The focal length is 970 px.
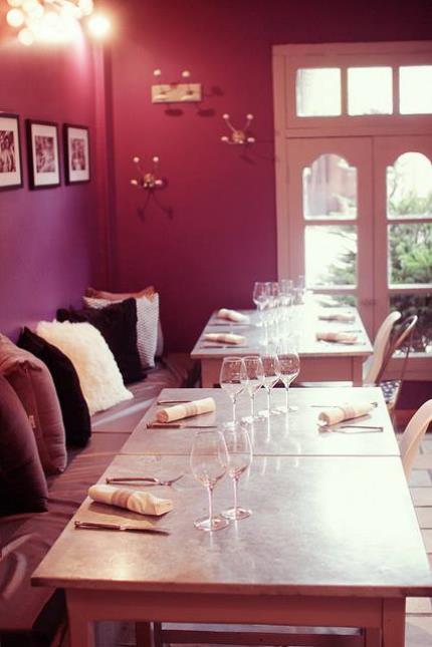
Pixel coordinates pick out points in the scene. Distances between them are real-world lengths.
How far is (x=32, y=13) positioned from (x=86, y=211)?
155 centimetres

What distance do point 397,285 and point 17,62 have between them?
9.18 ft

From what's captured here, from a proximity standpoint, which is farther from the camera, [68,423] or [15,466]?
[68,423]

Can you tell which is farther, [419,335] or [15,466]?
[419,335]

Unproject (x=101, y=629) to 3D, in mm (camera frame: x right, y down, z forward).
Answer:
(-350, 941, 2969)

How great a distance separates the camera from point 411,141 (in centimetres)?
589

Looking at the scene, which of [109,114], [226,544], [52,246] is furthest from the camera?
[109,114]

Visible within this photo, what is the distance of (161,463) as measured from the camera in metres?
2.81

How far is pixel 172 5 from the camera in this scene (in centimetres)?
585

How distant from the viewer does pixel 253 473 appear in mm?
2689

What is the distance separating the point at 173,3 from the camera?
585 cm

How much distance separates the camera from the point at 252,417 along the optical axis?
3250 millimetres

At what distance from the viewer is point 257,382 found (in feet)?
10.2

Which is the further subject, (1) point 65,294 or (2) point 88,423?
(1) point 65,294

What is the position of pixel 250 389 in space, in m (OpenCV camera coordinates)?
(0.11, 0.21, 3.12)

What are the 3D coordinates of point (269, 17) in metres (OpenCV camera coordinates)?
(0.32, -1.84, 5.80)

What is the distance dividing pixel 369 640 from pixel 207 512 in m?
0.59

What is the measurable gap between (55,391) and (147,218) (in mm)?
2451

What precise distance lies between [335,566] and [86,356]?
265 centimetres

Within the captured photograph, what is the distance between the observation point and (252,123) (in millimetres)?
5930

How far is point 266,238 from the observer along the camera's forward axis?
605cm

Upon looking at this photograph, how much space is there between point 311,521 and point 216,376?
7.33 feet

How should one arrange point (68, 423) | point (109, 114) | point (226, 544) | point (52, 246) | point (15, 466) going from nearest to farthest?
point (226, 544)
point (15, 466)
point (68, 423)
point (52, 246)
point (109, 114)
